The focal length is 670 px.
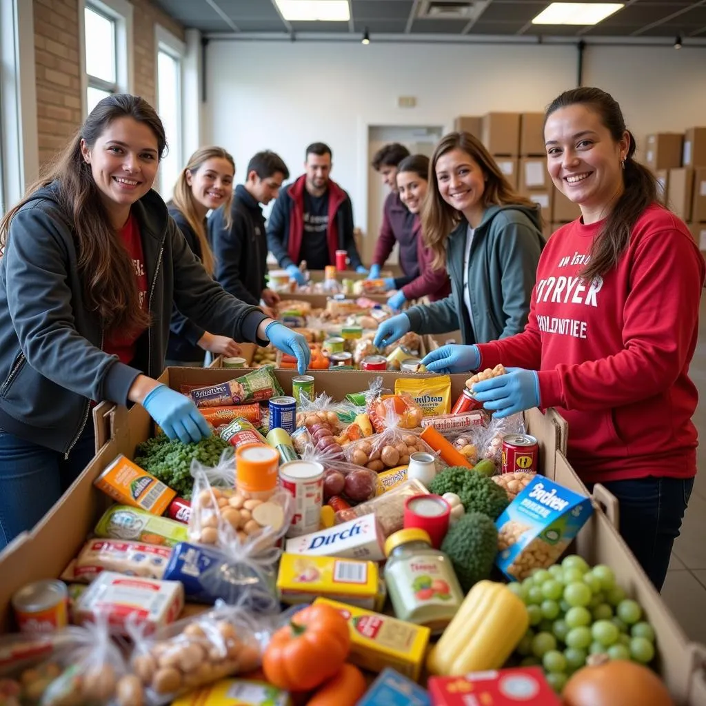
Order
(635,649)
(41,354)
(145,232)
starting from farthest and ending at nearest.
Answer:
(145,232)
(41,354)
(635,649)

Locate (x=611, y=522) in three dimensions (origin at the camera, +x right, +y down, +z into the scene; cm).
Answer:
(44, 29, 114)

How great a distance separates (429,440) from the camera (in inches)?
64.6

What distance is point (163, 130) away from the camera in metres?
1.80

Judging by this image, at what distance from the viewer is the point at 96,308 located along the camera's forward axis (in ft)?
5.30

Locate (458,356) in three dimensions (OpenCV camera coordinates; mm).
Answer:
(302, 11, 1905)

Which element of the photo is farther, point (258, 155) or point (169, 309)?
point (258, 155)

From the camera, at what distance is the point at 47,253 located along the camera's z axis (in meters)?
1.51

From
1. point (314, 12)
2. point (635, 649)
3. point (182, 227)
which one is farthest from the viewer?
point (314, 12)

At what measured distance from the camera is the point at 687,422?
1505 millimetres

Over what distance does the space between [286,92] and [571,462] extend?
7238 millimetres

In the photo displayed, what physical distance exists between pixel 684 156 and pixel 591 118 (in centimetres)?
720

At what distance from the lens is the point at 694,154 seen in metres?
7.47

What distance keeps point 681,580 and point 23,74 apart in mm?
4377

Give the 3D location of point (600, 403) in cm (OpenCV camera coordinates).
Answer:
(51, 11, 139)

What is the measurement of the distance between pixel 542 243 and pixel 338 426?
1120 mm

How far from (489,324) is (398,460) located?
1.03 metres

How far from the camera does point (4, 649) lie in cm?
88

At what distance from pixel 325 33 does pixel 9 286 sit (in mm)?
7101

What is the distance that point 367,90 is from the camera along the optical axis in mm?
7891

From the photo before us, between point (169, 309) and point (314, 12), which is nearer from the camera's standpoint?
point (169, 309)

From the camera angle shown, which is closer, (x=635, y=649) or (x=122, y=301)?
(x=635, y=649)

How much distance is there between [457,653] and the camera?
93 cm
